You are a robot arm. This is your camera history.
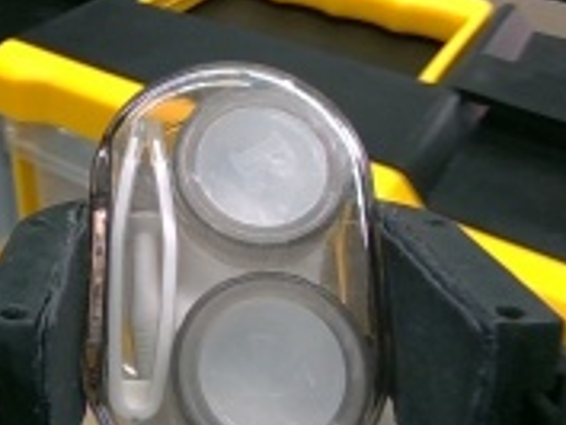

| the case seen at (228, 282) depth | 9.2 cm. |
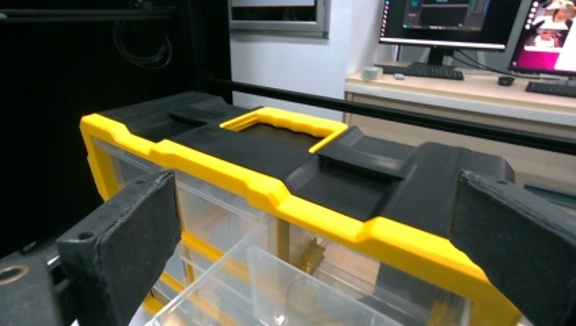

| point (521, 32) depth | 128.3 cm. |
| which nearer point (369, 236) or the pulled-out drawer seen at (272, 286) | Point (369, 236). |
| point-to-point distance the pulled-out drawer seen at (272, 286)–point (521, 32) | 164.3 cm. |
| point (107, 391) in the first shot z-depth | 8.9 cm. |
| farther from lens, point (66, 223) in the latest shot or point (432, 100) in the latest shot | Point (66, 223) in the latest shot. |
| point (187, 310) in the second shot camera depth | 15.1 cm. |
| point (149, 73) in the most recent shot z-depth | 151.9 cm. |
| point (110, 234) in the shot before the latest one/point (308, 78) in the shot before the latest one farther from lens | Point (308, 78) in the shot before the latest one. |
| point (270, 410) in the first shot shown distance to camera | 8.9 cm. |
